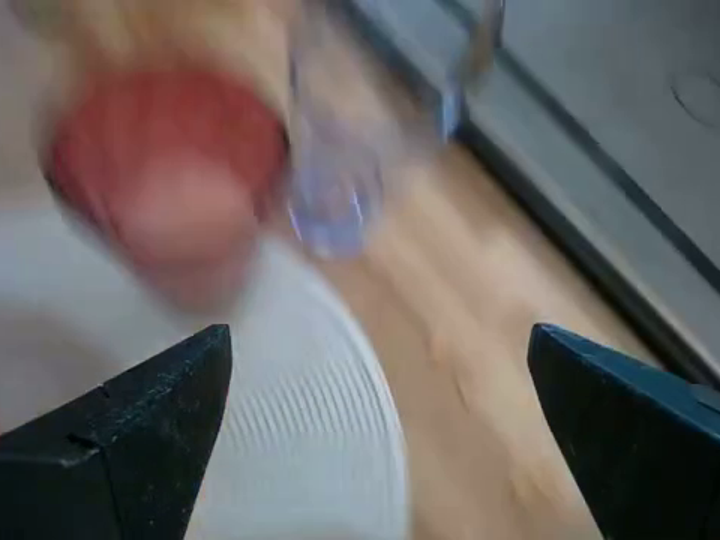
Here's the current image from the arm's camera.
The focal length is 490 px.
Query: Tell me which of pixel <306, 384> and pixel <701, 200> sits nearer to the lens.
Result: pixel <306, 384>
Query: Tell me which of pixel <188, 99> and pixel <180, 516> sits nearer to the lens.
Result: pixel <180, 516>
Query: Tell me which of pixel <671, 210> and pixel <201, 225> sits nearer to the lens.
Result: pixel <201, 225>
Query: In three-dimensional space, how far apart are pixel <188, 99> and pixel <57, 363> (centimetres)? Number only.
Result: 18.3
